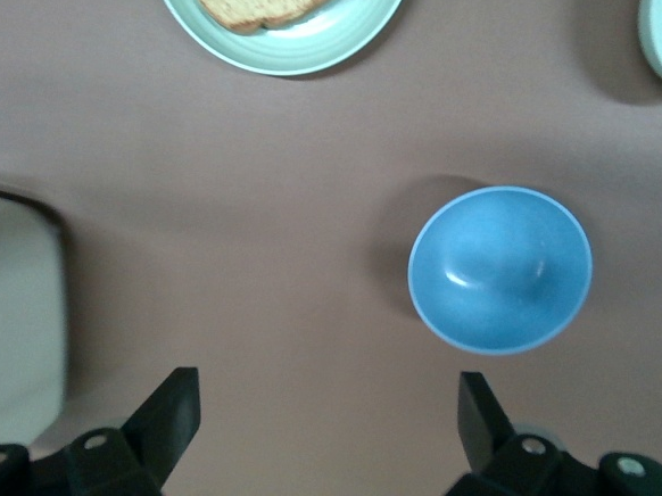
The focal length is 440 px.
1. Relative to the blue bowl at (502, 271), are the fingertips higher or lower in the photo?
lower
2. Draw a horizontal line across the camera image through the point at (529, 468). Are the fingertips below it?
no
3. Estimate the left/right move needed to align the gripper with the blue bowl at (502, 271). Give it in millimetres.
right by 133 mm
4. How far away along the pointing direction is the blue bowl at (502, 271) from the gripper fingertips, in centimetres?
approx. 21.1 cm
